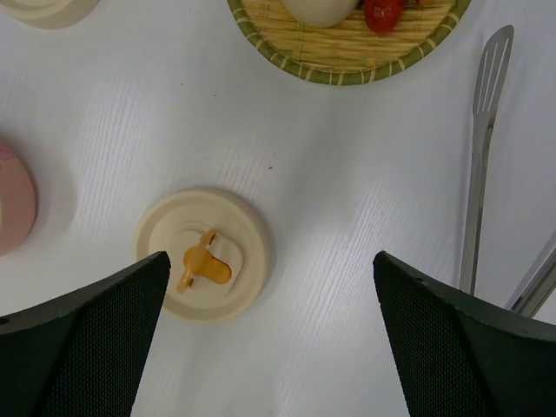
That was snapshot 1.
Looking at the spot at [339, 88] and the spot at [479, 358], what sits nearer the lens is the spot at [479, 358].
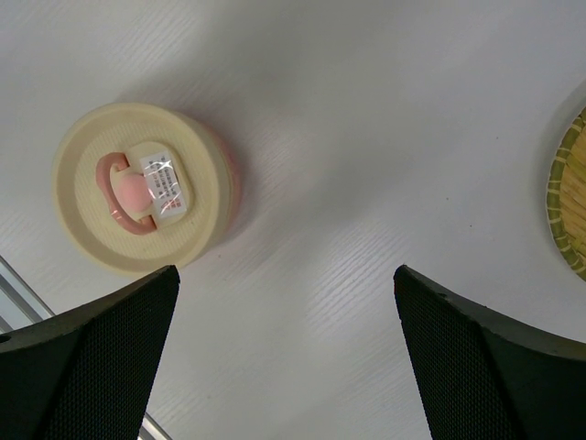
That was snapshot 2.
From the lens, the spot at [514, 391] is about 7.1 centimeters away.
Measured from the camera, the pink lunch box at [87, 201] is 23.9 centimeters away.
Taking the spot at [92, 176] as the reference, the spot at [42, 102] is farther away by 5.6 centimeters.
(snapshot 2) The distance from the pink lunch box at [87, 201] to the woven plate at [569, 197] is 34.0 centimeters.
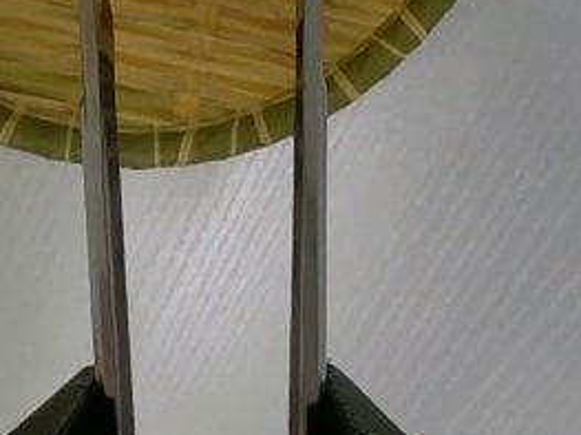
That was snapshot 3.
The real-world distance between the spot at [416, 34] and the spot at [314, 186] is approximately 5.4 centimeters.
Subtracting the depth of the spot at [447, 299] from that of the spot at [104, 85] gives -5.3 centimeters.
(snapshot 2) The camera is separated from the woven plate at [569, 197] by 25.8 centimeters.
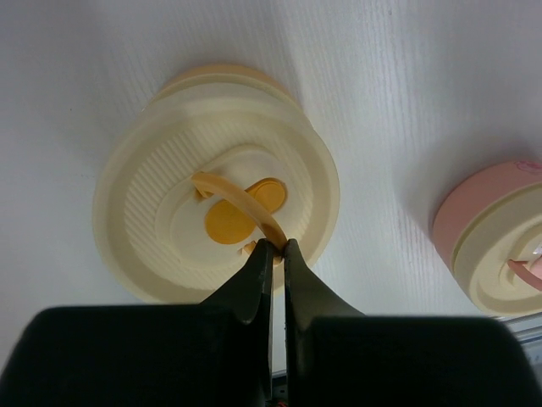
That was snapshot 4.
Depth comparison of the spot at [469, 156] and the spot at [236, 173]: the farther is the spot at [469, 156].
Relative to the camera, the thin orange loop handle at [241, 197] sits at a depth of 14.3 centimeters.
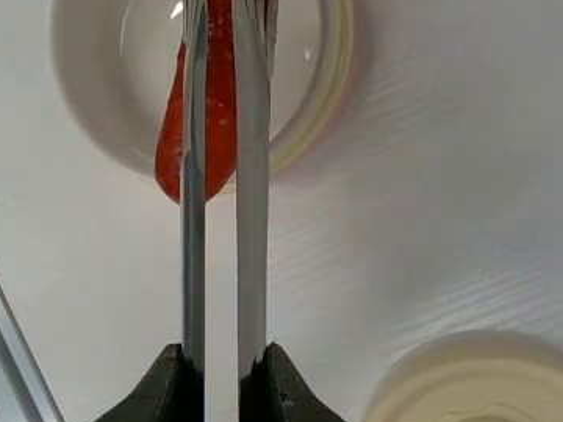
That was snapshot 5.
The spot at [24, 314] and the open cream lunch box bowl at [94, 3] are 16.9 centimeters apart.
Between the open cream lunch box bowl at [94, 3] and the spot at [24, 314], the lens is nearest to the open cream lunch box bowl at [94, 3].
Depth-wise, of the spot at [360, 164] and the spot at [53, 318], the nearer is the spot at [360, 164].
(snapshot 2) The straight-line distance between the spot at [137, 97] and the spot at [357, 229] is 20.6 centimeters.
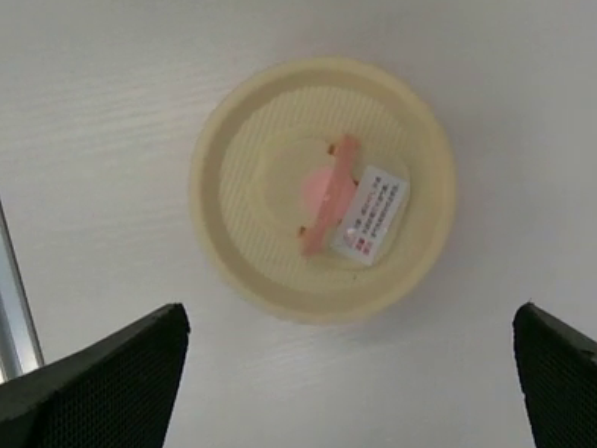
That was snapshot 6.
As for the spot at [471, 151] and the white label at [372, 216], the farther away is the spot at [471, 151].
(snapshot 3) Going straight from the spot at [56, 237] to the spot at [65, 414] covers 14.0 centimeters.
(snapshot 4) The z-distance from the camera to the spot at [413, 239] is 30.3 centimeters.
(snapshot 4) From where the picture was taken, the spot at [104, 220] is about 14.7 centimeters away.
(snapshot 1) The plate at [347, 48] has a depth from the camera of 24.2 centimeters.
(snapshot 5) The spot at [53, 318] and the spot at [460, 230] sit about 20.7 centimeters from each other.
